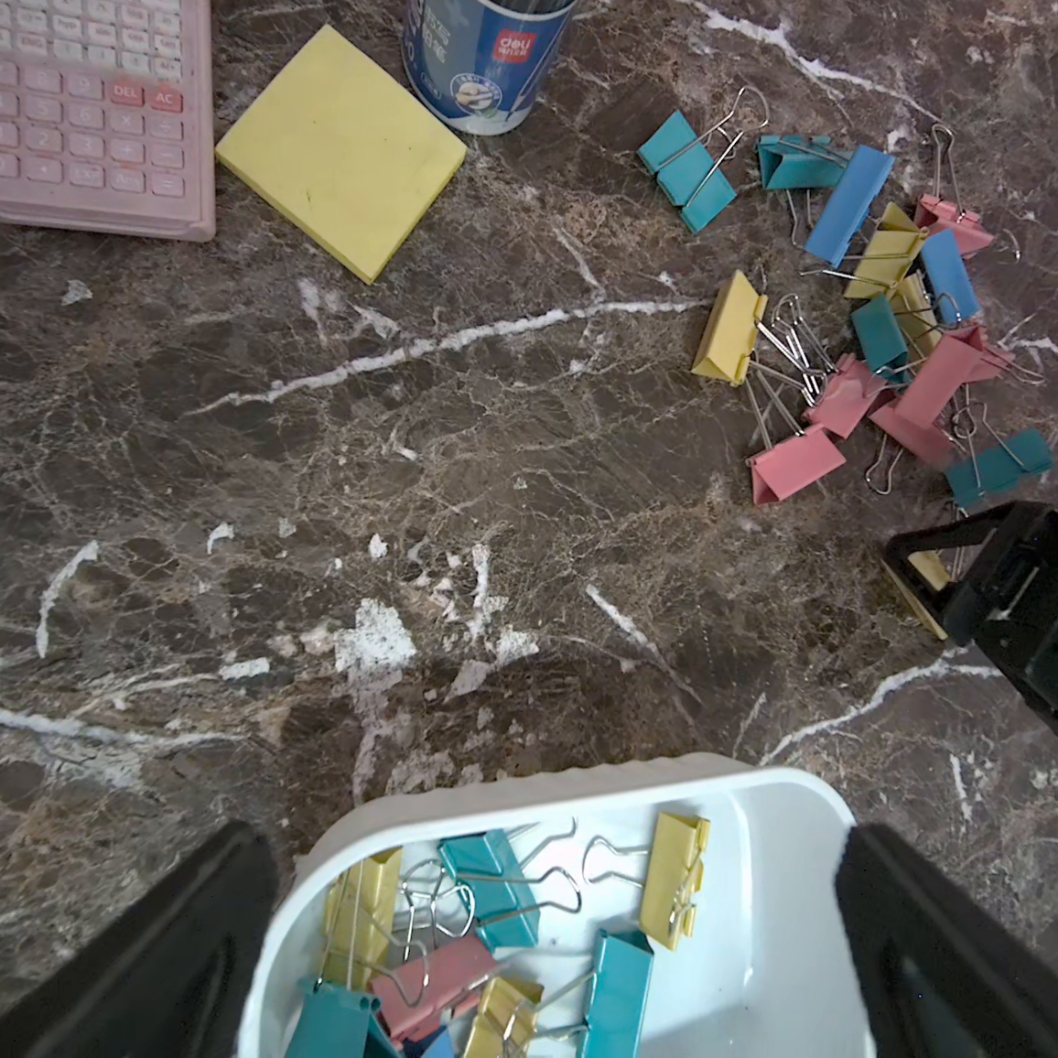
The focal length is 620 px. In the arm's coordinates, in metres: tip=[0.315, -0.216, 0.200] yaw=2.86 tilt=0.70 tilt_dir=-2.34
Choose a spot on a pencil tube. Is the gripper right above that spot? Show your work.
Pencil tube: at (495, 46)
Where the gripper would land: (399, 689)
Offset right in the picture: about 0.022 m
Offset up in the picture: about 0.242 m
Picture right, in the arm's axes = (cos(yaw), sin(yaw)) = (cos(2.86), sin(2.86)) = (-0.961, 0.278)
Picture up, in the arm's axes = (-sin(yaw), cos(yaw)) = (-0.278, -0.961)
Move = offset right * picture right + offset up * picture up = 0.022 * (-0.961, 0.278) + 0.242 * (-0.278, -0.961) = (-0.088, -0.226) m
Goal = tip + move = (0.315, -0.216) + (-0.088, -0.226) = (0.227, -0.442) m
Distance to move = sqrt((-0.088)^2 + (-0.226)^2) = 0.243 m
Lined up (within 0.02 m)? 0.243 >= 0.02, so no
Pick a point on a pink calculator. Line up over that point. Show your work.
Pink calculator: at (85, 94)
Where the gripper would land: (399, 689)
Offset right in the picture: about -0.124 m
Offset up in the picture: about 0.212 m
Picture right, in the arm's axes = (cos(yaw), sin(yaw)) = (cos(2.86), sin(2.86)) = (-0.961, 0.278)
Picture up, in the arm's axes = (-sin(yaw), cos(yaw)) = (-0.278, -0.961)
Move = offset right * picture right + offset up * picture up = -0.124 * (-0.961, 0.278) + 0.212 * (-0.278, -0.961) = (0.060, -0.238) m
Goal = tip + move = (0.315, -0.216) + (0.060, -0.238) = (0.375, -0.454) m
Distance to move = sqrt(0.060^2 + (-0.238)^2) = 0.245 m
Lined up before the move (within 0.02 m)? 0.245 >= 0.02, so no
